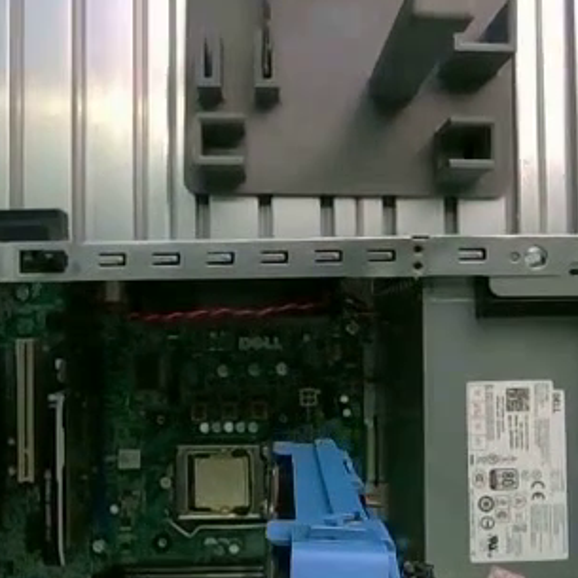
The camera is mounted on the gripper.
the white sticker at (516, 415) est. width (centimeters) ... 4.2
the white sticker at (516, 415) maximum length (centimeters) ... 7.7
estimated depth of the white sticker at (516, 415) (centimeters) ... 32.1
